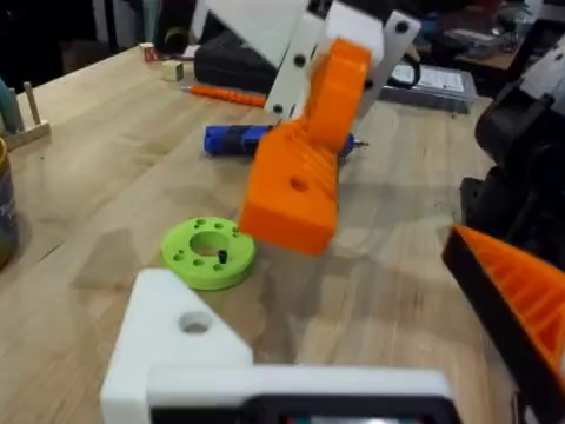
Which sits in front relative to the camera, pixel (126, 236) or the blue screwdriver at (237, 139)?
pixel (126, 236)
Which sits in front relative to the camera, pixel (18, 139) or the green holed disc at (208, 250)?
the green holed disc at (208, 250)
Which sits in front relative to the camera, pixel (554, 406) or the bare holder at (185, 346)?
the bare holder at (185, 346)
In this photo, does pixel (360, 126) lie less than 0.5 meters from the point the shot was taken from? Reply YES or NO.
NO
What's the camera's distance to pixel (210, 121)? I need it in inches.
26.6 inches
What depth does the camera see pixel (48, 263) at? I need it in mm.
384 millimeters
